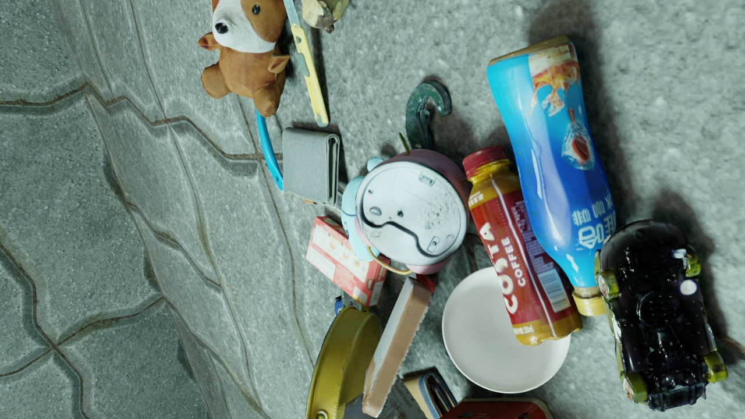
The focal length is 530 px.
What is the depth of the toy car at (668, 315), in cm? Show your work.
Edges: (636, 222), (682, 406)
Actual size ≈ 14.2 cm
Size in the image = √((682 - 636)² + (406 - 222)²) = 190 px
Distance = focal length × actual size / size in the image = 530 × 14.2 / 190 = 39.6 cm
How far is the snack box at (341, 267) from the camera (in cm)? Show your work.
Edges: (311, 231), (381, 290)
Actual size ≈ 13.5 cm
Size in the image = √((381 - 311)² + (290 - 231)²) = 92 px
Distance = focal length × actual size / size in the image = 530 × 13.5 / 92 = 77.8 cm
